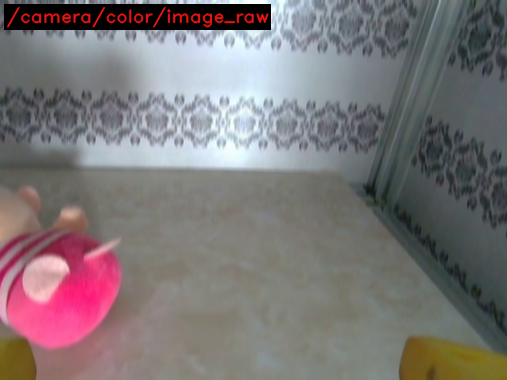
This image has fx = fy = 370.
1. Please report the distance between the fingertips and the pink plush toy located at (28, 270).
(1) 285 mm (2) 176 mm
2
